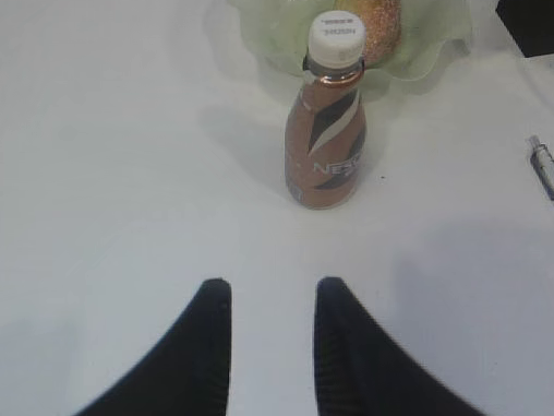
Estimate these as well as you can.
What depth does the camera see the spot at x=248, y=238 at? 16.5in
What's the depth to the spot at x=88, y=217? 16.9in
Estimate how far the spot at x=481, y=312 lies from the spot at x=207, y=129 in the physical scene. 10.4in
